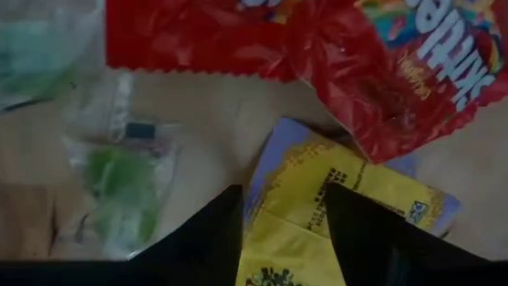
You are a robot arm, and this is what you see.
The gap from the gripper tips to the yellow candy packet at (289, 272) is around 3 centimetres.
